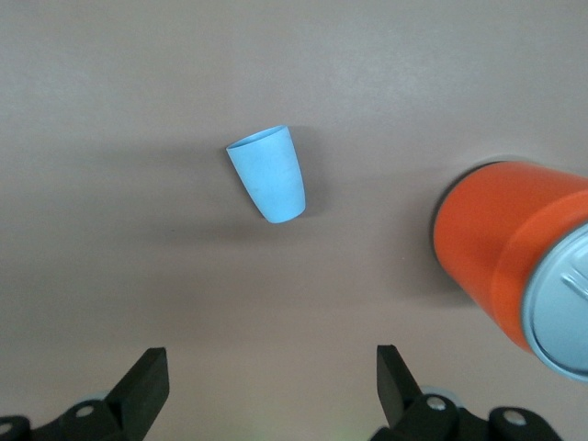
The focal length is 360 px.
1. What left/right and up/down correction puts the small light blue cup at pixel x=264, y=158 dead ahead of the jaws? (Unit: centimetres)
left 2.3 centimetres, up 10.3 centimetres
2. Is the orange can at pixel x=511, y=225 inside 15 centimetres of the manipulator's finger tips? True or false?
false
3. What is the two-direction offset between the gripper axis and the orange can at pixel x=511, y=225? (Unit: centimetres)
right 21.5 centimetres, up 3.7 centimetres
